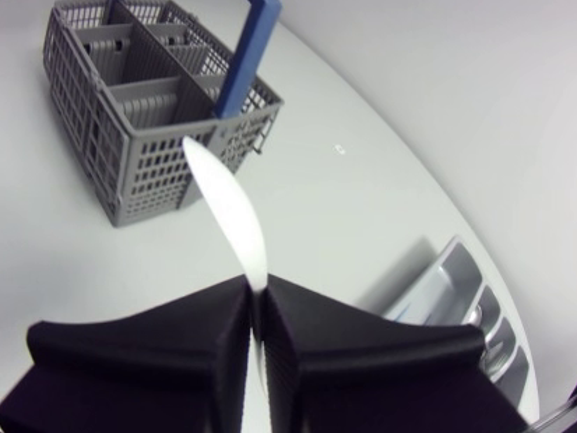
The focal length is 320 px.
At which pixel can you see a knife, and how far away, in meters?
[232,206], 0.099 meters

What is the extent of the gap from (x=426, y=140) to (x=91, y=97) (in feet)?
2.220

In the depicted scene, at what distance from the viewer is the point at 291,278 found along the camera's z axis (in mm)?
317

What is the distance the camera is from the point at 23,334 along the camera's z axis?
15.7 cm

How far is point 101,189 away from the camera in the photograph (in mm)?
233

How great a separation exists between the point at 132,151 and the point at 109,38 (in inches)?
6.35

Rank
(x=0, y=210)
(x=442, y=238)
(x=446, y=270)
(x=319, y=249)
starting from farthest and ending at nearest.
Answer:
(x=442, y=238) → (x=446, y=270) → (x=319, y=249) → (x=0, y=210)

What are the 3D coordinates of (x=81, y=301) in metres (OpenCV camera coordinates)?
(-0.154, 0.067, 0.198)

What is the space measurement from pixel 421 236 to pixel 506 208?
29.0cm

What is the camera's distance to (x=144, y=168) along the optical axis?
20.2cm

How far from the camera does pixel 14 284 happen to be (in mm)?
171

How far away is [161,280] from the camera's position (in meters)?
0.245

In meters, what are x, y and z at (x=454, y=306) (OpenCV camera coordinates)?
(0.243, 0.133, 0.406)

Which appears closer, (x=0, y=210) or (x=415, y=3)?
(x=0, y=210)

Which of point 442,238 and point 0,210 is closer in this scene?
point 0,210

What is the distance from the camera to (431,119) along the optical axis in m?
0.650

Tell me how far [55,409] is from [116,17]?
358mm

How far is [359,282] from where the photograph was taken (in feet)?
1.195
